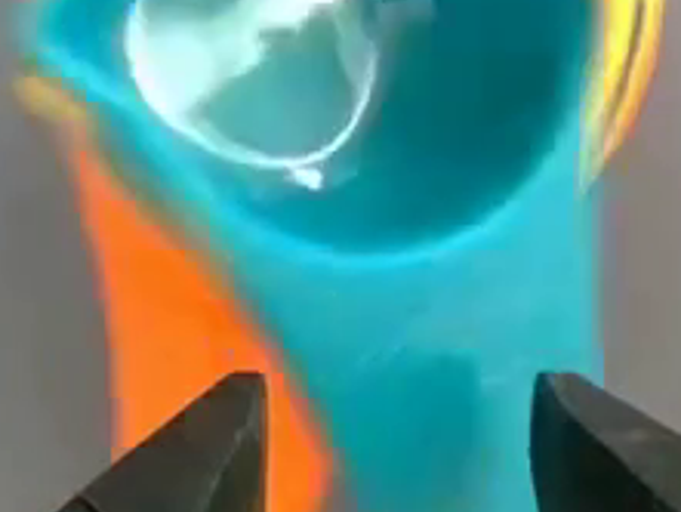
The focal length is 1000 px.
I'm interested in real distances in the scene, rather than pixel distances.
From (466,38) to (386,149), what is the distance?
0.069 ft

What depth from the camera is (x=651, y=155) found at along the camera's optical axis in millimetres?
195

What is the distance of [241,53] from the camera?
160 mm

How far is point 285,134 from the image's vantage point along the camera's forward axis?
0.163 m

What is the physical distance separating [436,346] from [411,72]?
4.8 centimetres

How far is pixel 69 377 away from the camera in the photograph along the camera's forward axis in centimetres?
20.1

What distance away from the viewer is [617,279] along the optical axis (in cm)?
19.3

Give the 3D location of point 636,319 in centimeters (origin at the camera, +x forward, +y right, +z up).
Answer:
(19.1, 5.6, -1.2)

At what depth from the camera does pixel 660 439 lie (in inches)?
3.43

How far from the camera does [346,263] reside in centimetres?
13.1

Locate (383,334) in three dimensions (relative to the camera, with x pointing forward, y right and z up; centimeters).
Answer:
(13.3, 0.6, -1.0)

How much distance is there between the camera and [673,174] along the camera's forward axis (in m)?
0.194

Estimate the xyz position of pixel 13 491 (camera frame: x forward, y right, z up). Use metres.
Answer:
(0.199, -0.065, -0.047)

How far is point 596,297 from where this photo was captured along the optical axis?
0.632 feet
